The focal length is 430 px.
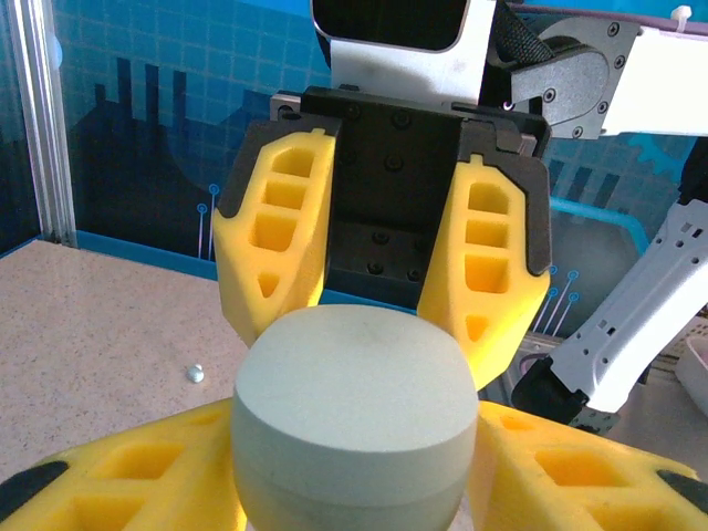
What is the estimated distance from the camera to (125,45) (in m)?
0.62

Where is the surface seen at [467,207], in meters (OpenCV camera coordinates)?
(0.029, -0.015, 0.111)

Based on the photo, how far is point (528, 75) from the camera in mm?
194

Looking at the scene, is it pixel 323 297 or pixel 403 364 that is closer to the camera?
pixel 403 364

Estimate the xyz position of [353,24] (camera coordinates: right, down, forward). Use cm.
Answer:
(0.0, -6.9, 12.2)

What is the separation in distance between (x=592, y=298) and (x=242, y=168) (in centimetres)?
75.2

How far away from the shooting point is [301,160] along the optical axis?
120mm

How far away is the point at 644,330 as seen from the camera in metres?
0.36

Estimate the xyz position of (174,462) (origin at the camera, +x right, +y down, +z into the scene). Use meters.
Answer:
(-0.026, 0.029, 0.062)

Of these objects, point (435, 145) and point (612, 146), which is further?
point (612, 146)

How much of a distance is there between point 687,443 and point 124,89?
0.97 m

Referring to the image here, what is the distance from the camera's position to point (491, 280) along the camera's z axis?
0.352 feet

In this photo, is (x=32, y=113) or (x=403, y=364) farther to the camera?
(x=32, y=113)

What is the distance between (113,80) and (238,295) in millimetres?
702

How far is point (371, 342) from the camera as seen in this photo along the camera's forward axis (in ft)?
0.25

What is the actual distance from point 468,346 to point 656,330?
0.36 meters

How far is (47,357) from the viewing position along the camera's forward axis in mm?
498

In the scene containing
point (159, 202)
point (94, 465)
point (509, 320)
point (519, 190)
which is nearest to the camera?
point (94, 465)

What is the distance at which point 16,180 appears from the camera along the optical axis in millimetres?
665

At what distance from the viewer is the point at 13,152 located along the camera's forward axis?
647mm

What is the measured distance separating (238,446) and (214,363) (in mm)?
520

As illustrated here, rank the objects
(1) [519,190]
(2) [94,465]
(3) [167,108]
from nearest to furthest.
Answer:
(2) [94,465], (1) [519,190], (3) [167,108]
